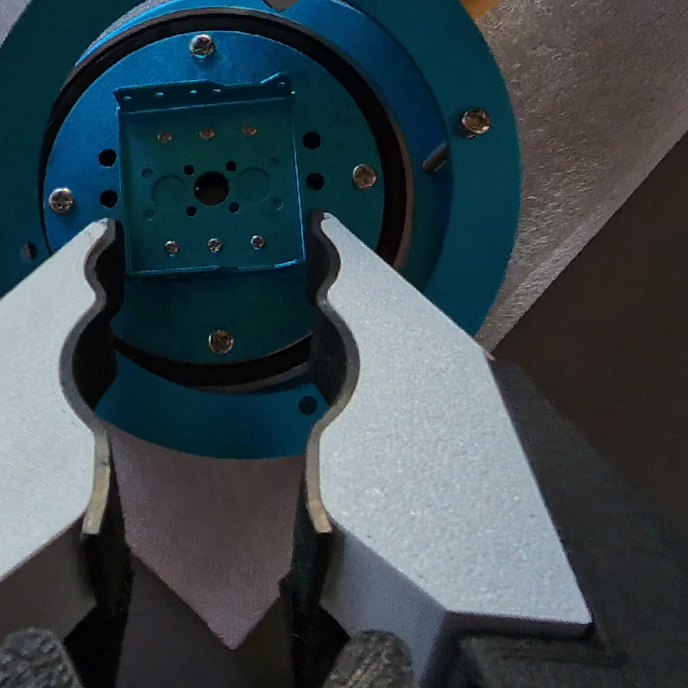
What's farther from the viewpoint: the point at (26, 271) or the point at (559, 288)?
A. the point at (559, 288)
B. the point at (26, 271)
A
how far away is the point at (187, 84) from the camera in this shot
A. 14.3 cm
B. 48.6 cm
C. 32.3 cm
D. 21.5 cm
A
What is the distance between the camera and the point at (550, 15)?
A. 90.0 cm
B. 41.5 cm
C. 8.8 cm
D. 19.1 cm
D
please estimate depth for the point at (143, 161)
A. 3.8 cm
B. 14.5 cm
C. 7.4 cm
B
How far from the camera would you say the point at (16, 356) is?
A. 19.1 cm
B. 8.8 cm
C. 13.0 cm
B
